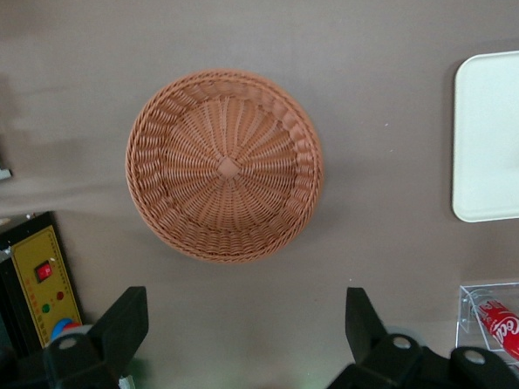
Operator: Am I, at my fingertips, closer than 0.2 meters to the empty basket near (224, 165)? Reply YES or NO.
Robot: NO.
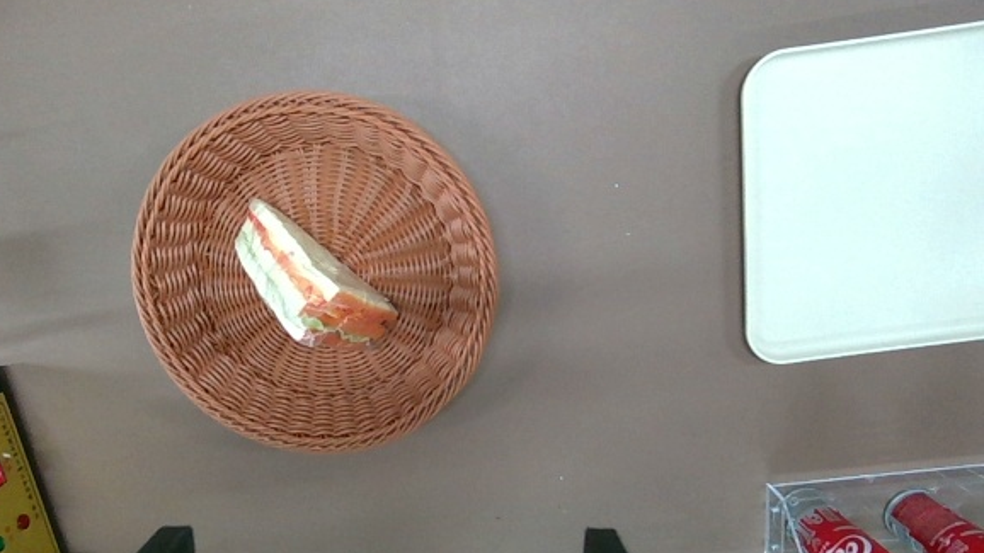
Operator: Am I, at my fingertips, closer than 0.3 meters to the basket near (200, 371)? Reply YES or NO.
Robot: NO.
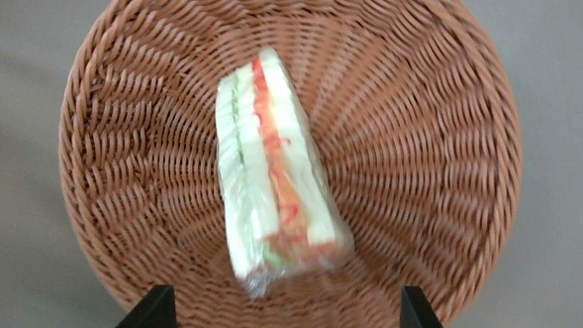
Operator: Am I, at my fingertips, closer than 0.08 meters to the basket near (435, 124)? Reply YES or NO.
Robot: NO.
